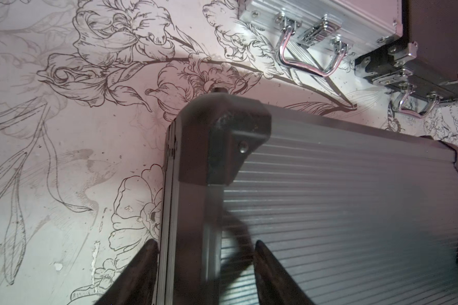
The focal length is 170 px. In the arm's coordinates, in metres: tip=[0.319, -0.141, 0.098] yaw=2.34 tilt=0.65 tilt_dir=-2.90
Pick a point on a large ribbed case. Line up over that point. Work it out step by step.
Large ribbed case: at (346, 194)
Spot straight below the gripper: (205, 249)
Error right in the picture ≈ 0.099 m
Error up in the picture ≈ 0.025 m
Picture right, in the arm's axes = (cos(yaw), sin(yaw)) = (cos(2.34), sin(2.34)) = (-0.696, 0.718)
Picture up, in the arm's axes = (-sin(yaw), cos(yaw)) = (-0.718, -0.696)
Move = error right × picture right + error up × picture up = 0.099 × (-0.696, 0.718) + 0.025 × (-0.718, -0.696) = (-0.087, 0.054) m
Goal = tip + move = (0.319, -0.141) + (-0.087, 0.054) = (0.232, -0.087) m
Distance to move = √((-0.087)² + 0.054²) = 0.102 m
Lined up already (within 0.02 m)? 0.102 ≥ 0.02, so no
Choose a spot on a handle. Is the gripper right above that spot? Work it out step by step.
Handle: at (307, 68)
Spot straight below the gripper: (205, 249)
Error right in the picture ≈ 0.181 m
Error up in the picture ≈ 0.171 m
Picture right, in the arm's axes = (cos(yaw), sin(yaw)) = (cos(2.34), sin(2.34)) = (-0.696, 0.718)
Picture up, in the arm's axes = (-sin(yaw), cos(yaw)) = (-0.718, -0.696)
Move = error right × picture right + error up × picture up = 0.181 × (-0.696, 0.718) + 0.171 × (-0.718, -0.696) = (-0.249, 0.011) m
Goal = tip + move = (0.319, -0.141) + (-0.249, 0.011) = (0.070, -0.130) m
Distance to move = √((-0.249)² + 0.011²) = 0.249 m
Lined up (within 0.02 m)? 0.249 ≥ 0.02, so no
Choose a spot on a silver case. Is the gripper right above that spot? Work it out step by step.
Silver case: at (369, 19)
Spot straight below the gripper: (205, 249)
Error right in the picture ≈ 0.213 m
Error up in the picture ≈ 0.203 m
Picture right, in the arm's axes = (cos(yaw), sin(yaw)) = (cos(2.34), sin(2.34)) = (-0.696, 0.718)
Picture up, in the arm's axes = (-sin(yaw), cos(yaw)) = (-0.718, -0.696)
Move = error right × picture right + error up × picture up = 0.213 × (-0.696, 0.718) + 0.203 × (-0.718, -0.696) = (-0.294, 0.012) m
Goal = tip + move = (0.319, -0.141) + (-0.294, 0.012) = (0.025, -0.129) m
Distance to move = √((-0.294)² + 0.012²) = 0.294 m
Lined up (within 0.02 m)? 0.294 ≥ 0.02, so no
